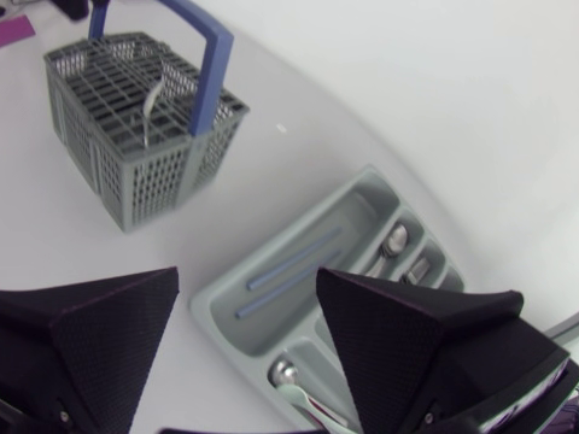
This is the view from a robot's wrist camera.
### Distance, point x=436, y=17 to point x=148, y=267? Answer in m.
0.700 m.

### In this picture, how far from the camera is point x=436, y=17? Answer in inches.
16.5 in.

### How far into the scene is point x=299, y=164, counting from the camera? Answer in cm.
44.4 cm.

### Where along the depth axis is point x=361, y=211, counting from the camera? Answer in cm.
44.8 cm.

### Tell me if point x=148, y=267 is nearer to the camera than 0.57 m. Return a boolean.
True

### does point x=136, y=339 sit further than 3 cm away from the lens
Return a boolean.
True

